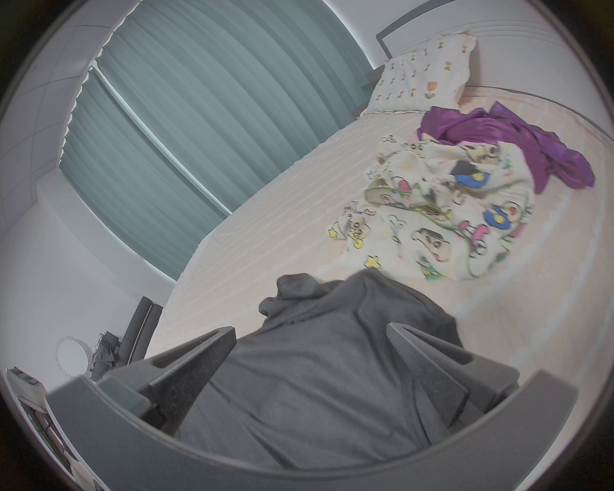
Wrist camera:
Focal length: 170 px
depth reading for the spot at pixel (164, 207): 1368 mm
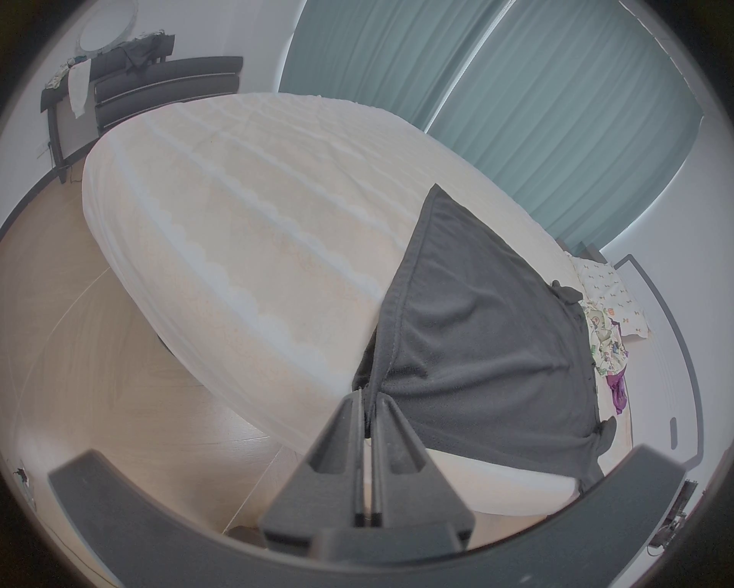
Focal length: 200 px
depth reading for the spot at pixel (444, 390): 132 mm
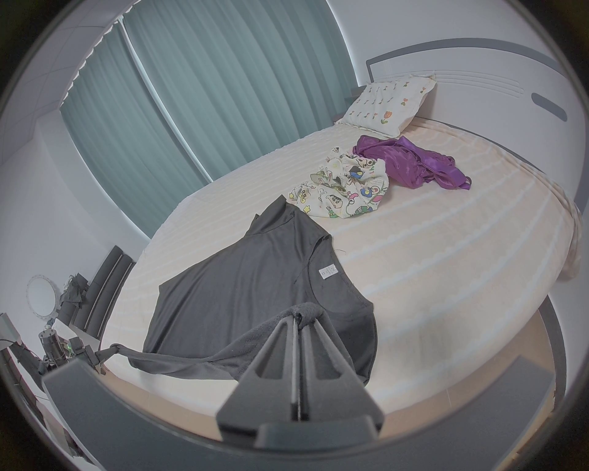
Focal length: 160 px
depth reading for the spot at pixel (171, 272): 525 mm
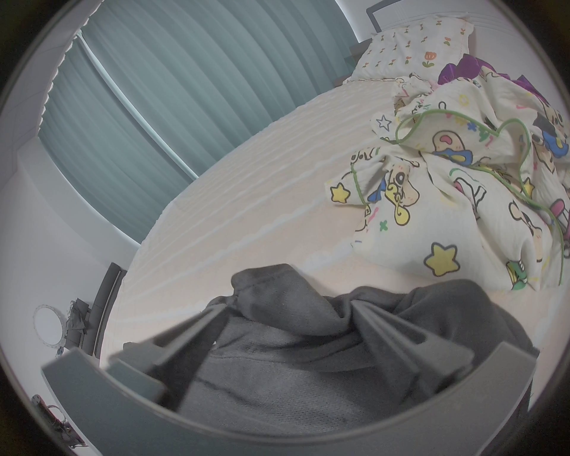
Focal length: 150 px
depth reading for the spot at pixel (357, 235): 117 mm
